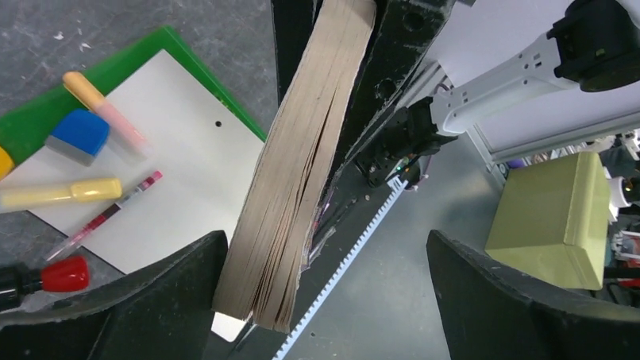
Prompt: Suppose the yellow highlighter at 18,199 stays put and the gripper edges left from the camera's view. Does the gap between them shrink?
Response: yes

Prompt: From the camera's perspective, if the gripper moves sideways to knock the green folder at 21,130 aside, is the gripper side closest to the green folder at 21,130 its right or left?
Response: left

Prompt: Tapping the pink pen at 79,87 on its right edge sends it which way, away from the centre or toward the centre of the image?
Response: away from the centre

